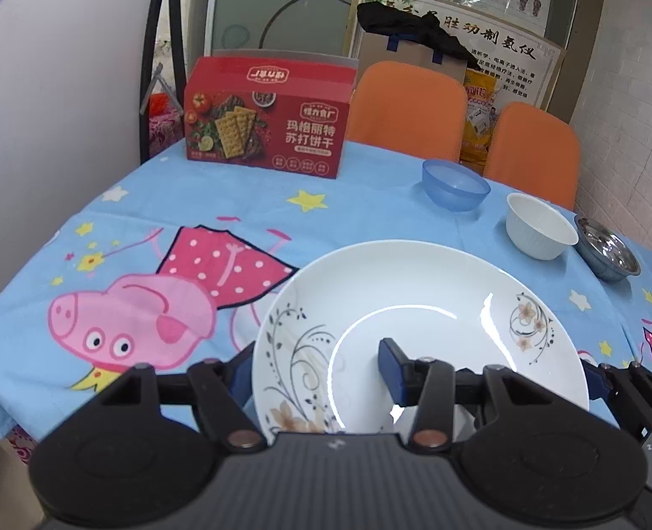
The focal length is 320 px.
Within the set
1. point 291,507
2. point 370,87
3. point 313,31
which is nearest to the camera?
point 291,507

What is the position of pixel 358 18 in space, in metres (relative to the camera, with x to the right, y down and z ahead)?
(0.113, -0.956, 0.952)

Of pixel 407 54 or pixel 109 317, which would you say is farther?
pixel 407 54

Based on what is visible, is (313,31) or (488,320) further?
(313,31)

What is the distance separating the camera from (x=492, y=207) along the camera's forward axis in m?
0.440

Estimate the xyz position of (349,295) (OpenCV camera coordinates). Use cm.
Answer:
(1.3, 1.7, 17.3)

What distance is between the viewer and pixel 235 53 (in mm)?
384

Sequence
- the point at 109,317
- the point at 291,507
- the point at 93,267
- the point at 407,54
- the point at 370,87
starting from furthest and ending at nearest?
the point at 407,54
the point at 370,87
the point at 93,267
the point at 109,317
the point at 291,507

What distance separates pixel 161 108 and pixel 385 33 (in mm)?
1165

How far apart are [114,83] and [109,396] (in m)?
0.644

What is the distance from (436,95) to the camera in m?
0.811

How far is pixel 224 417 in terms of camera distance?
0.066 m

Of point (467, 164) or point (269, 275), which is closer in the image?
point (269, 275)

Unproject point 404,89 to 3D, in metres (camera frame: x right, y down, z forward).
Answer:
(0.231, -0.532, 0.833)

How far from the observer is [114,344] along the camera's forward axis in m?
0.193

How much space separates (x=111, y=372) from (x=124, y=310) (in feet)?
0.164

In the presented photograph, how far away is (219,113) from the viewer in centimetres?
37.6

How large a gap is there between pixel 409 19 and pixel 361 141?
59.4cm

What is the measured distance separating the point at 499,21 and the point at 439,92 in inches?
25.91

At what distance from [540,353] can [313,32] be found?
60.12 inches

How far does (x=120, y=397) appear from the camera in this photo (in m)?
0.072

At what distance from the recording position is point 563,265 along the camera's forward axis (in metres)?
0.350

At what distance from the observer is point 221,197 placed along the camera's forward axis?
14.04 inches
